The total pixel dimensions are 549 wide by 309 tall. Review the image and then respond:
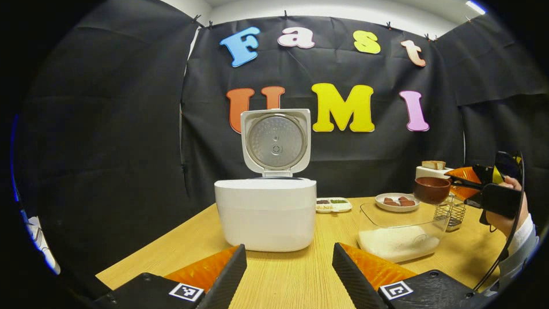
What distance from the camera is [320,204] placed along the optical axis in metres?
0.67

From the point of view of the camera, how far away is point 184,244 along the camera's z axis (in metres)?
0.38

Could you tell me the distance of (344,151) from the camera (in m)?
0.87

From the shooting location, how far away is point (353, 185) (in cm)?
86.6

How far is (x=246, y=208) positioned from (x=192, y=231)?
26.3cm

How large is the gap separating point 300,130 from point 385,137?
1.832 ft

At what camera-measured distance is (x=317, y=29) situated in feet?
2.77

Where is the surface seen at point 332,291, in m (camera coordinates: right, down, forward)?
(0.085, 0.245, 0.203)

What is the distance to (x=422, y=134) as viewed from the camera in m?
0.79

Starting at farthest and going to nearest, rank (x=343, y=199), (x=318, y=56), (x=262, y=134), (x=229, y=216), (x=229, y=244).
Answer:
(x=318, y=56)
(x=343, y=199)
(x=262, y=134)
(x=229, y=244)
(x=229, y=216)

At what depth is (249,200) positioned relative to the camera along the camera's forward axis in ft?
1.10

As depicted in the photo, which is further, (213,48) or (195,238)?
(213,48)

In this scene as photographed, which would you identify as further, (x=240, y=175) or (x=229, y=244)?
(x=240, y=175)

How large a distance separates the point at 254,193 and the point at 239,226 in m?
0.09

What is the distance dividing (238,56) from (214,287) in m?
1.12

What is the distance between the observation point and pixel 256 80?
35.79 inches

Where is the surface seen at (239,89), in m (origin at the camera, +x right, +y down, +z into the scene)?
(-0.190, -0.393, 0.919)
